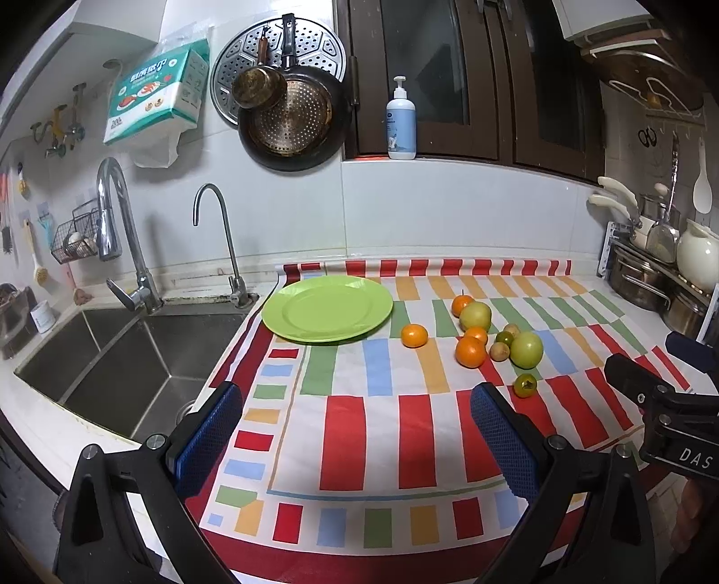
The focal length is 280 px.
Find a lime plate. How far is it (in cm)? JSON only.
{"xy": [326, 309], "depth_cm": 46.9}
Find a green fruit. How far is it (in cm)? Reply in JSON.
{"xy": [528, 349], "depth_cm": 29.9}
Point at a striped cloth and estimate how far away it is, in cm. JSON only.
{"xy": [358, 467], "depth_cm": 22.1}
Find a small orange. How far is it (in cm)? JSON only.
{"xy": [470, 353], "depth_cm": 31.5}
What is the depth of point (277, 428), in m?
0.26
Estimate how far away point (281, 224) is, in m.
0.56
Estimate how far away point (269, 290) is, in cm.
56.5
